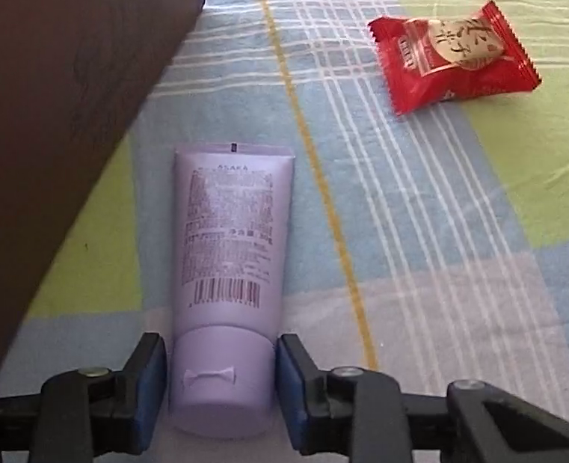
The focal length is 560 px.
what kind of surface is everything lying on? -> A patterned cloth with blue, green and pale patches and white and yellow stripes.
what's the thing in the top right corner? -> It's a small sealed wrapper, probably a candy or snack.
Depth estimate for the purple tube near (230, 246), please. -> The distance from the camera to the purple tube near (230, 246) is 15.6 cm.
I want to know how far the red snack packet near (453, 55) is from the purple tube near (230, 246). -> The distance separating the red snack packet near (453, 55) and the purple tube near (230, 246) is roughly 13.9 cm.
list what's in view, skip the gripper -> purple squeeze tube, red packet, patterned cloth, dark brown object at left edge
